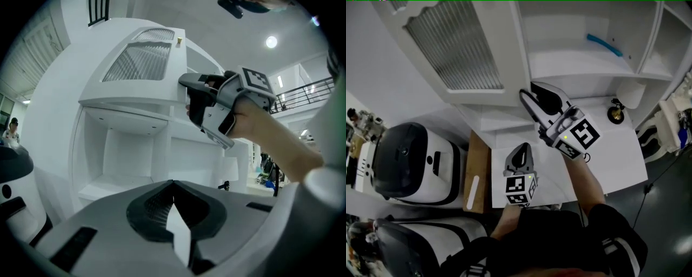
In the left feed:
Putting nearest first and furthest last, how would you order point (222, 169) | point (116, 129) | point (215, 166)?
point (116, 129) < point (222, 169) < point (215, 166)

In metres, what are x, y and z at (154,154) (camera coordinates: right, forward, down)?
(-0.090, 0.393, 0.078)

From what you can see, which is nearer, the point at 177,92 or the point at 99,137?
the point at 177,92

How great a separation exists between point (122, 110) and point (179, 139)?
0.405 metres

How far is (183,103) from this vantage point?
162 millimetres

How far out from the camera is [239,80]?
0.284ft

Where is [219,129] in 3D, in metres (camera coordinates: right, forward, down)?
(0.072, 0.115, -0.015)

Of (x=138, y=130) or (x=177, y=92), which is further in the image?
(x=138, y=130)

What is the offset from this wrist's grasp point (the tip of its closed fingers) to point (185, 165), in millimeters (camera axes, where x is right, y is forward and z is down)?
(80, 438, 128)

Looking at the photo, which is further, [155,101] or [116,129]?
[116,129]

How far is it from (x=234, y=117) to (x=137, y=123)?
0.263 meters

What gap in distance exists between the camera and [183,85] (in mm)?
166

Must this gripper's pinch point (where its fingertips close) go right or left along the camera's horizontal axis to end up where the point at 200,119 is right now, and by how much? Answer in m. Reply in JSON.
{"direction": "right", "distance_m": 0.055}

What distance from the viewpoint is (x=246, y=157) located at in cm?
53.1

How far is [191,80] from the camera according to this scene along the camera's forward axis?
0.464ft

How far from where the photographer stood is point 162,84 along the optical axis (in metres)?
0.164

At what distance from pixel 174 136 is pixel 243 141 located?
53.4 centimetres

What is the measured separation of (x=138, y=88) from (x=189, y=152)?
50.8cm

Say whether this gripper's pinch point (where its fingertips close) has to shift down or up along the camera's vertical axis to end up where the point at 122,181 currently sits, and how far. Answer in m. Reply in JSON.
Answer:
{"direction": "down", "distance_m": 0.131}

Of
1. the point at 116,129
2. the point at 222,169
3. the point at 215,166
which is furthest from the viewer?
the point at 215,166

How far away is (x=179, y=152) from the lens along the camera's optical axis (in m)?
0.539

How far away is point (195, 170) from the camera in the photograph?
1.905 feet

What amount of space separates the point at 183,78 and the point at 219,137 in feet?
0.472

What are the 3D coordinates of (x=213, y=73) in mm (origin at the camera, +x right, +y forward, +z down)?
(381, 585, -610)

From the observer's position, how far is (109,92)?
14.7cm

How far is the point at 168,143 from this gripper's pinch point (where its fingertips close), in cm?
15.3

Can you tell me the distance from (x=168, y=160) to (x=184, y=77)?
0.225m
